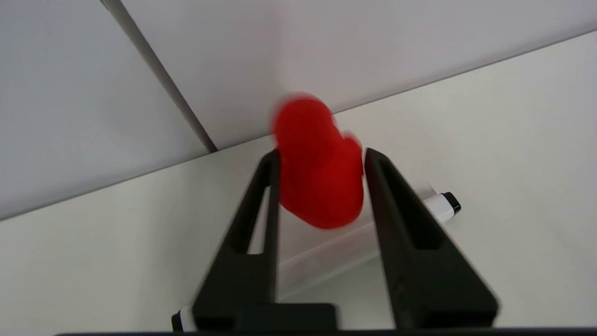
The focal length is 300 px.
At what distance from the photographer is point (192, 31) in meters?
0.137

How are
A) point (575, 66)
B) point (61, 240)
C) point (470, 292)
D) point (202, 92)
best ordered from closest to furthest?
point (470, 292)
point (202, 92)
point (61, 240)
point (575, 66)

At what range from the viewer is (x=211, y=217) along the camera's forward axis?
0.613 feet

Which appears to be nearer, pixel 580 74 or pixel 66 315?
pixel 66 315

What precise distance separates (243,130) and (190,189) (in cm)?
5.2

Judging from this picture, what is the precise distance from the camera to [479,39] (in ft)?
0.657

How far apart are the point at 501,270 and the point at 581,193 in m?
0.070

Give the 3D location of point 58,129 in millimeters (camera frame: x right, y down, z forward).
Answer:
(-132, -23, 160)

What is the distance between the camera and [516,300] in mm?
148

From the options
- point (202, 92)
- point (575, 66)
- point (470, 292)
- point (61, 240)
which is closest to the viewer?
point (470, 292)

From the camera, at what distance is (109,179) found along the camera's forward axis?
20.5 centimetres

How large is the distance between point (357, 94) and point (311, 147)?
0.111 metres

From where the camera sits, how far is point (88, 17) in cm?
12.1

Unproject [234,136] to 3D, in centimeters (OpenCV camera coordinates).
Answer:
(-4.7, -2.5, 20.5)

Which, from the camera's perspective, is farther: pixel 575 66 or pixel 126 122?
pixel 575 66

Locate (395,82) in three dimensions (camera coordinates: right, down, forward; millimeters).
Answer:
(65, -63, 211)

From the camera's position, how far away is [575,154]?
182 millimetres

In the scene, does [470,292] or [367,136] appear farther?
[367,136]

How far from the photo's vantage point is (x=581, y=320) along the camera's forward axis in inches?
5.55

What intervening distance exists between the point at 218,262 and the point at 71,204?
18.6 cm

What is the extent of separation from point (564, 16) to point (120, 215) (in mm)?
329

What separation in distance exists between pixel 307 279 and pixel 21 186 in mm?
189

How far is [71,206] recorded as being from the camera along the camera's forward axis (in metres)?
0.201
